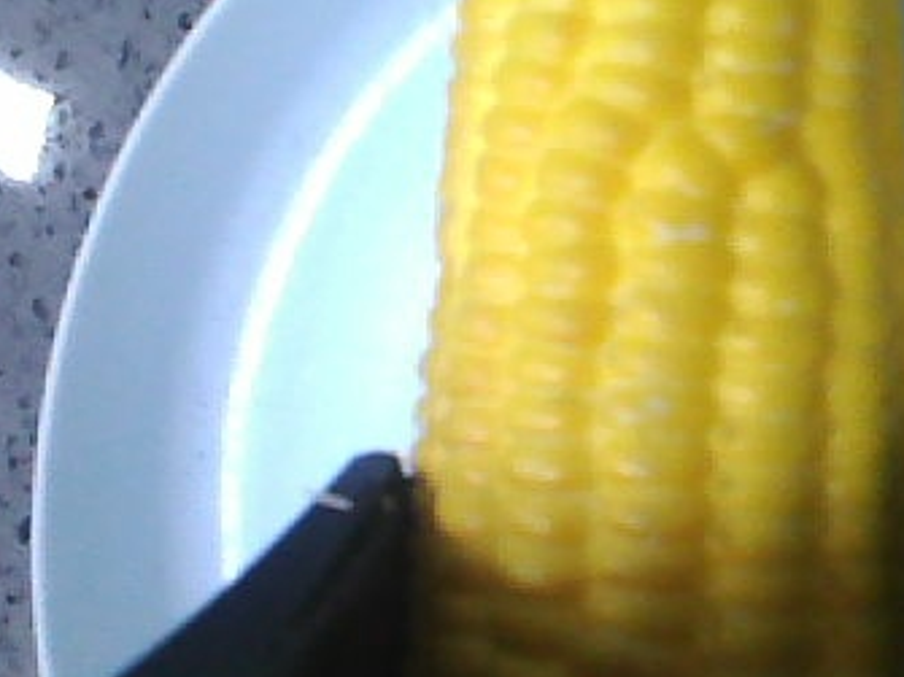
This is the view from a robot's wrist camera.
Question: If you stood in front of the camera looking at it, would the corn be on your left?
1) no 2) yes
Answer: 2) yes

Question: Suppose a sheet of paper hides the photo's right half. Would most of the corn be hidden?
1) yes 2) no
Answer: 1) yes

